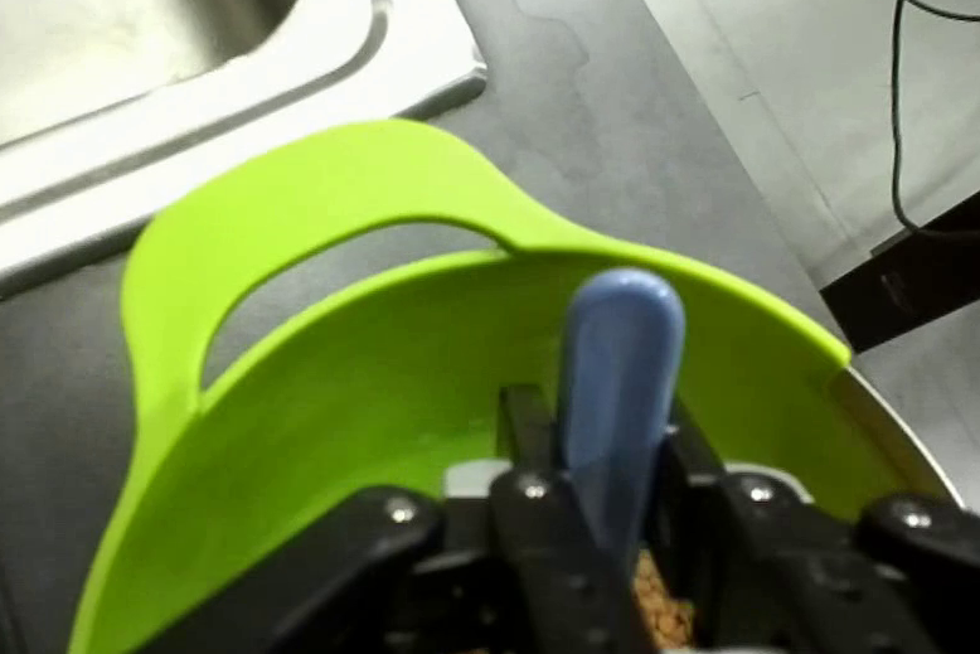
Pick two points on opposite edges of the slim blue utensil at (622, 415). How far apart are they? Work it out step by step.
Real span ≈ 1.7 cm
Edge pixels: (560, 409), (669, 420)
Apparent span = √((669 - 560)² + (420 - 409)²) = 110 px
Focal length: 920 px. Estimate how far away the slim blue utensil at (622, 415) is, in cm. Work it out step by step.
Distance = focal length × real span / apparent span = 920 × 1.7 / 110 = 14.2 cm
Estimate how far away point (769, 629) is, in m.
0.10
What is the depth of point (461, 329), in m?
0.22
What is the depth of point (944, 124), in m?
1.36
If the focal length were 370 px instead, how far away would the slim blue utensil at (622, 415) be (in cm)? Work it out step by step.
Distance = focal length × real span / apparent span = 370 × 1.7 / 110 = 5.7 cm
